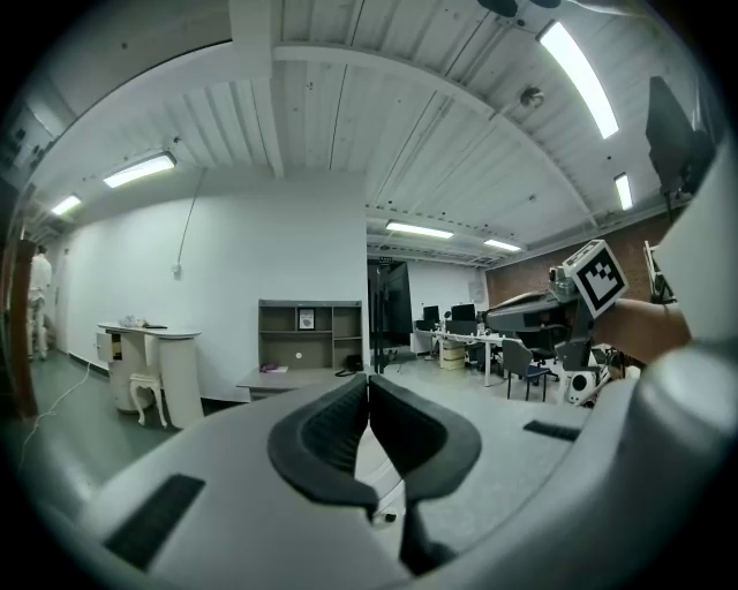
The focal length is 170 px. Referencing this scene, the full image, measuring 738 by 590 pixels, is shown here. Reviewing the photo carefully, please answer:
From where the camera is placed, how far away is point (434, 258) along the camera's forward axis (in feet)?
14.077

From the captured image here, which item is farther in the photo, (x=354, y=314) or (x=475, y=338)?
(x=475, y=338)

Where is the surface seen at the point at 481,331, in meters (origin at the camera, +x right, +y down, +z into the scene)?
(1.870, 0.627, 2.486)

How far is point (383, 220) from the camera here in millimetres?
2847

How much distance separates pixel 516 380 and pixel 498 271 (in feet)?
12.071

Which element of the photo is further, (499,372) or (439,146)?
(499,372)

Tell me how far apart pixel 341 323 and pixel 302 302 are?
404 mm

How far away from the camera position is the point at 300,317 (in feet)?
4.891

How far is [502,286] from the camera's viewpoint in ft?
14.721

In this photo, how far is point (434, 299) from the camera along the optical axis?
168.05 inches

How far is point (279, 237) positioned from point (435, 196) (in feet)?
7.689

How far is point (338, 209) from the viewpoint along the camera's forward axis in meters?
1.785

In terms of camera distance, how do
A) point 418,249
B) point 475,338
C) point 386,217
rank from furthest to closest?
1. point 418,249
2. point 386,217
3. point 475,338

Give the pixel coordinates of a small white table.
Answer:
(150, 360)

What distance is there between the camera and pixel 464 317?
9.290ft

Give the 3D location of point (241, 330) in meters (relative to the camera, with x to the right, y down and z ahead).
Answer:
(-1.143, 0.344, 1.378)

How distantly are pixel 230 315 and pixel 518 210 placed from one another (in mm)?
4648

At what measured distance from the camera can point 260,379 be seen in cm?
107.1
